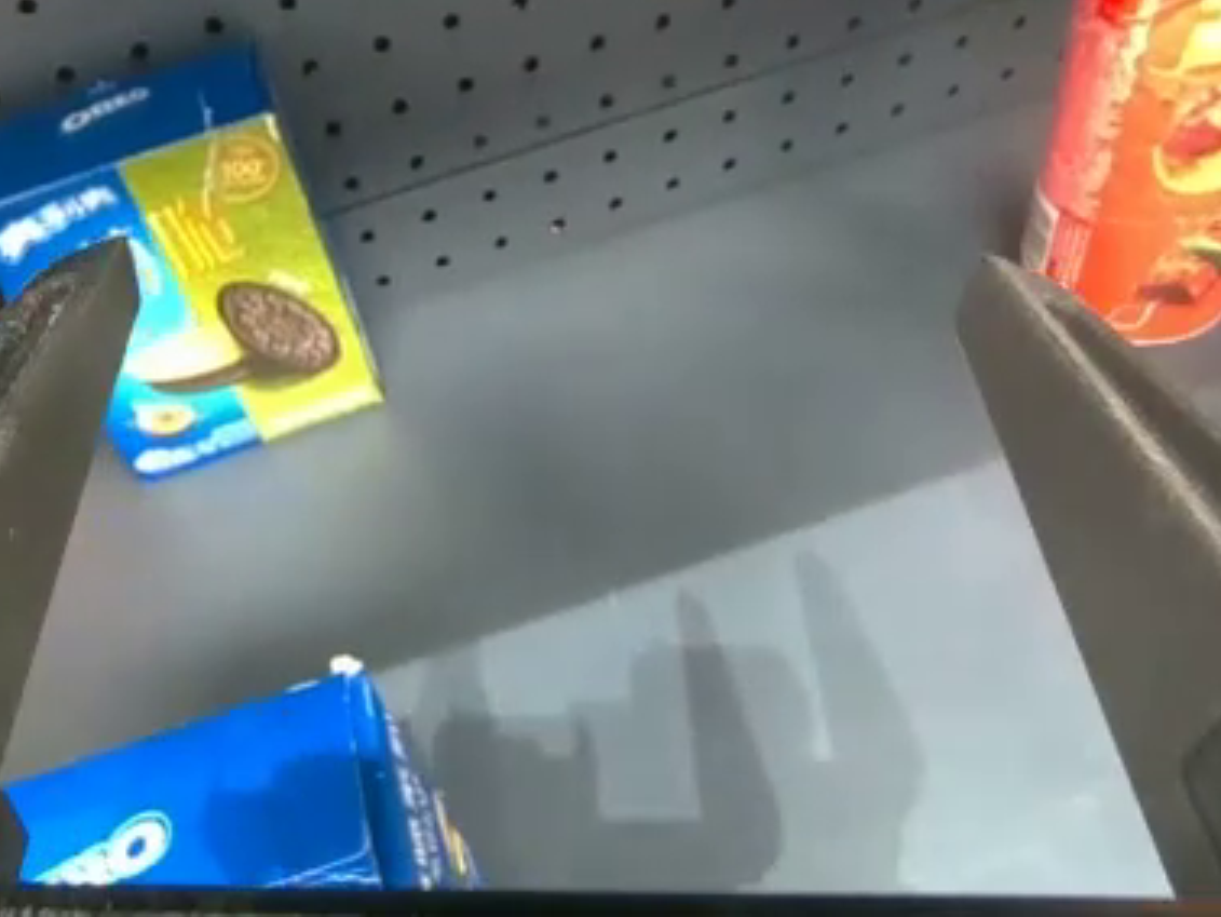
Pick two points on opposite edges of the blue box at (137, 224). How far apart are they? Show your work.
Real size ≈ 14.0 cm
Edge pixels: (89, 90), (222, 455)
Size in the image = √((222 − 89)² + (455 − 90)²) = 388 px
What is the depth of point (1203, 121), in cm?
31.1
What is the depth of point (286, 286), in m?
0.35
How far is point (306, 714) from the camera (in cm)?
17.5
